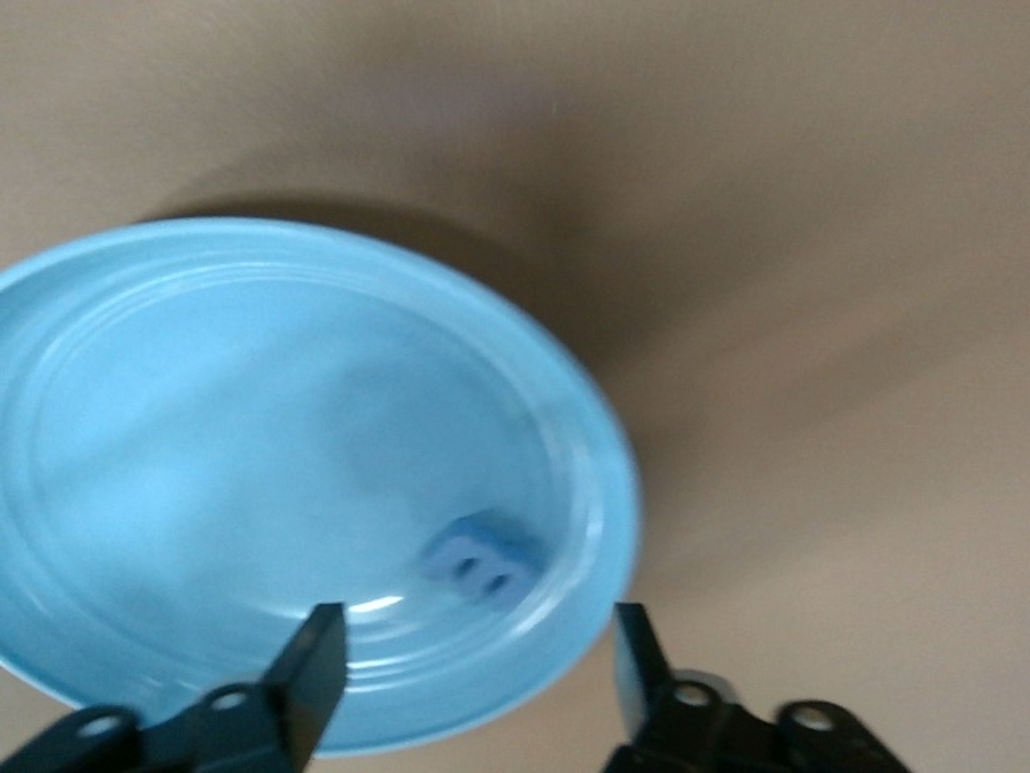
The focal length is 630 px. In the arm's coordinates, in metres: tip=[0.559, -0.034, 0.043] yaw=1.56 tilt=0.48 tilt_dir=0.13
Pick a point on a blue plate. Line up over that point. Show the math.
Blue plate: pixel (266, 419)
Going straight down, the gripper lands at: (477, 518)
Offset right in the picture ≈ -0.057 m
Offset up in the picture ≈ 0.042 m
Picture right, in the arm's axes = (cos(yaw), sin(yaw)) = (cos(1.56), sin(1.56)) = (0.011, 1.000)
Picture up, in the arm's axes = (-sin(yaw), cos(yaw)) = (-1.000, 0.011)
Move = offset right × picture right + offset up × picture up = -0.057 × (0.011, 1.000) + 0.042 × (-1.000, 0.011) = (-0.043, -0.057) m
Target = tip + move = (0.559, -0.034) + (-0.043, -0.057) = (0.516, -0.091) m
Distance to move = √((-0.043)² + (-0.057)²) = 0.071 m
Lined up before the move (within 0.02 m)? 0.071 ≥ 0.02, so no
